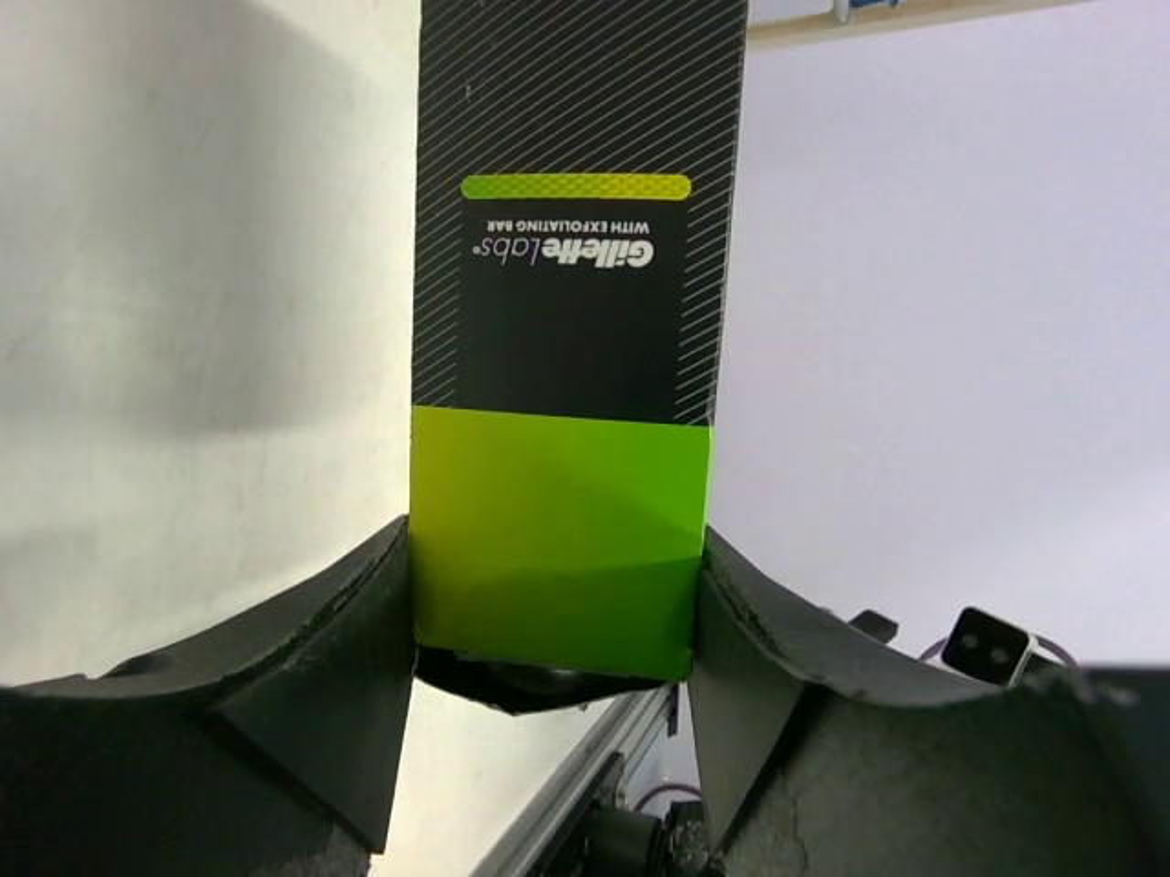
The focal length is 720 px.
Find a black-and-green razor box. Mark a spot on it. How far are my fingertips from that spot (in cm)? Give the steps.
Where the fingertips would meet: pixel (557, 529), depth ≈ 14.9 cm
Black-and-green razor box: pixel (578, 119), depth ≈ 11.5 cm
Forward = object depth - fingertip depth = 11.5 - 14.9 = -3.4 cm
Right of the fingertips ≈ 0.5 cm
Down from the fingertips ≈ -7.0 cm
Straight-line distance = √(forward² + right² + down²) = √((-3.4)² + 0.5² + (-7.0)²) = 7.8 cm
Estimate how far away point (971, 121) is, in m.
0.726
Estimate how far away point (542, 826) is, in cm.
50.7
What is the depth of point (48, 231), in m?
0.190
